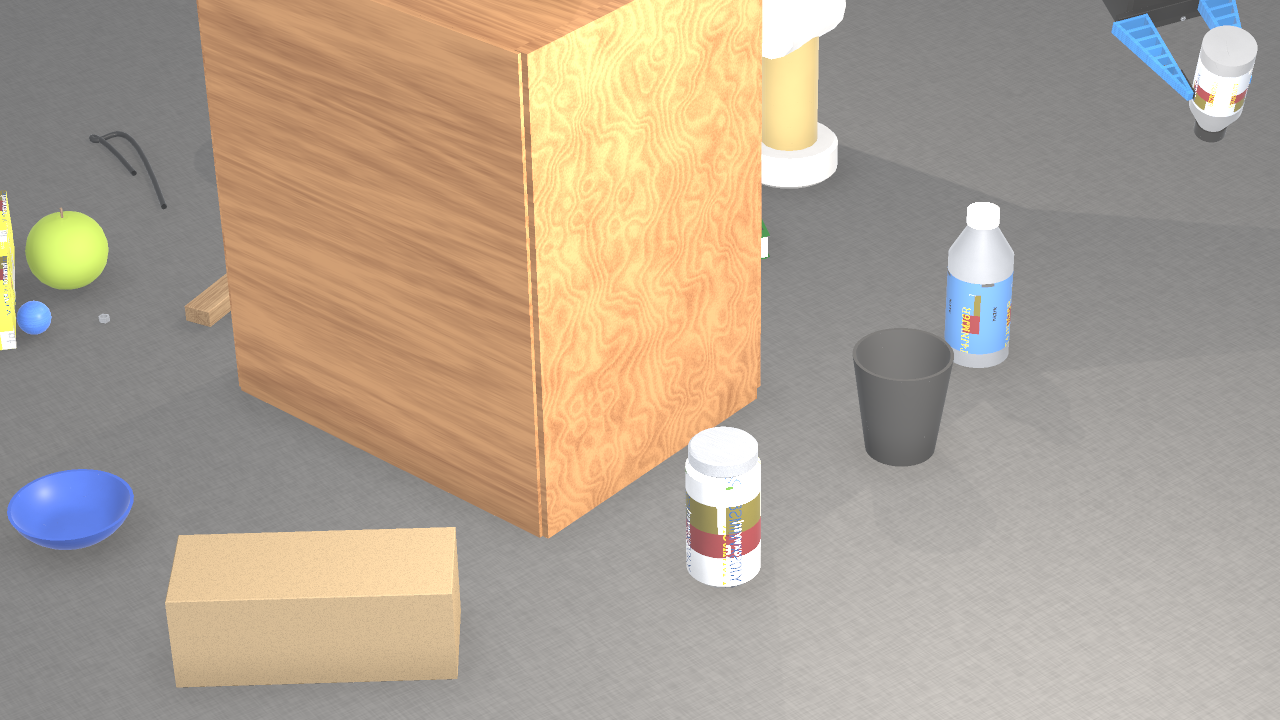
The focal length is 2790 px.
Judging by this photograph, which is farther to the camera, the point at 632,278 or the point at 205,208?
the point at 205,208

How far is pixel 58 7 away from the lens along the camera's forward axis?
130.77 inches

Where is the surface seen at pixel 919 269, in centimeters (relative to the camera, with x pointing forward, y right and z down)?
(275.6, 27.6, -8.9)

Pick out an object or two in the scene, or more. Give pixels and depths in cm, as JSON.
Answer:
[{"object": "bowl", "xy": [71, 508], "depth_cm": 242.2}, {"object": "jar", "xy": [723, 507], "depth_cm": 226.4}]

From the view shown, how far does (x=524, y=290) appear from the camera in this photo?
7.398 feet

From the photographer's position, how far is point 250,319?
2531 mm

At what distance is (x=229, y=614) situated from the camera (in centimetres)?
217.8

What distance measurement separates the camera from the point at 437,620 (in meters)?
2.186

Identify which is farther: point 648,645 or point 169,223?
point 169,223

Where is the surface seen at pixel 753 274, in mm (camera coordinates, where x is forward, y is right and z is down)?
(2487, 101, -76)

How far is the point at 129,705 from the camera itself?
86.51 inches

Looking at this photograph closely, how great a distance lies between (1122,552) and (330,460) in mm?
699

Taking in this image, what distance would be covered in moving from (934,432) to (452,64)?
0.565 m

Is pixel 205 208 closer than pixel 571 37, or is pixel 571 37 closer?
pixel 571 37

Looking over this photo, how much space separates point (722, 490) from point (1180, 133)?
37.91 inches

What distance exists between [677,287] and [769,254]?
15.72 inches

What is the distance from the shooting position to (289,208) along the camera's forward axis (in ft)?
7.941

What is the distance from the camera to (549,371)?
2.299 meters
